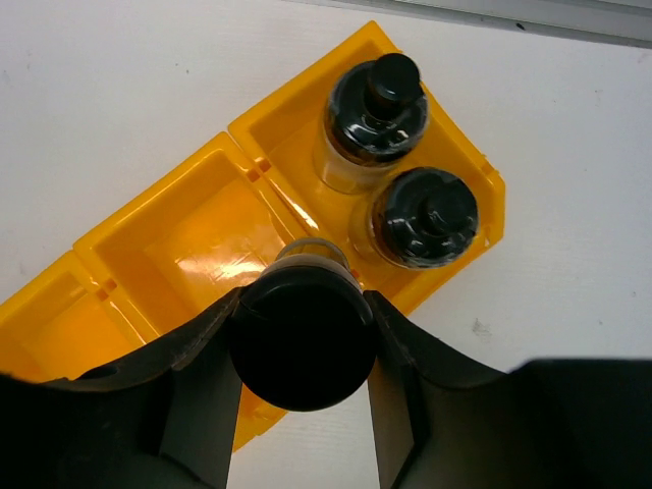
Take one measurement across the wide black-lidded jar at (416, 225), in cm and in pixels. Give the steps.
Actual size ≈ 5.5 cm
Opposite edges: (389, 184), (443, 265)
Size in the image = √((443 - 389)² + (265 - 184)²) = 97 px
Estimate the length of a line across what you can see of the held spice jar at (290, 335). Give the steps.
Actual size ≈ 4.0 cm
Opposite edges: (234, 364), (363, 298)
Size in the image = √((363 - 234)² + (364 - 298)²) = 145 px
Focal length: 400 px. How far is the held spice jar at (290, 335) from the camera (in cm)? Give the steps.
Distance from the camera = focal length · actual size / size in the image = 400 · 4.0 / 145 = 11.0 cm
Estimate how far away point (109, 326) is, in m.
0.316
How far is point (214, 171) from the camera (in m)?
0.270
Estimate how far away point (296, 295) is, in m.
0.105
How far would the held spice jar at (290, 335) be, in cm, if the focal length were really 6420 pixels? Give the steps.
Distance from the camera = focal length · actual size / size in the image = 6420 · 4.0 / 145 = 177.1 cm
